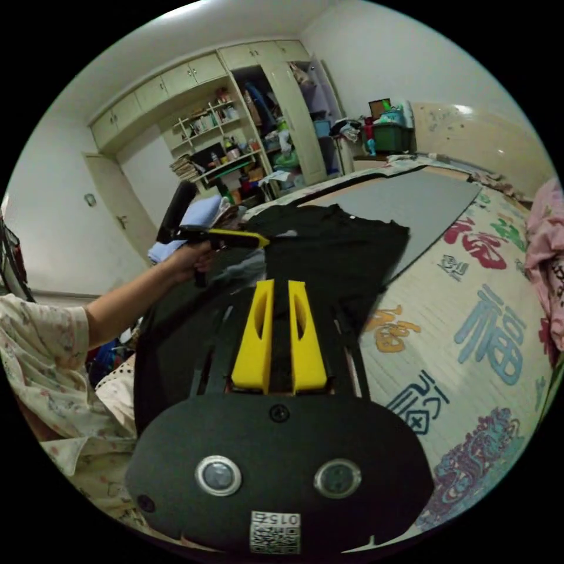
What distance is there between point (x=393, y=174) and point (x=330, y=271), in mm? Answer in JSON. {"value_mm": 997}
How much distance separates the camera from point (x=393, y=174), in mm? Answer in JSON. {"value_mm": 745}
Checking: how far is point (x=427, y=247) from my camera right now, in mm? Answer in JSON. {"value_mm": 266}
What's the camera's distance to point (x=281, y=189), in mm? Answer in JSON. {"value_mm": 2520}
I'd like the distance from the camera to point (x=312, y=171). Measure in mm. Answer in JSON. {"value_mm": 2366}
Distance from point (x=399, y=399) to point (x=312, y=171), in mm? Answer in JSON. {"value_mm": 3050}
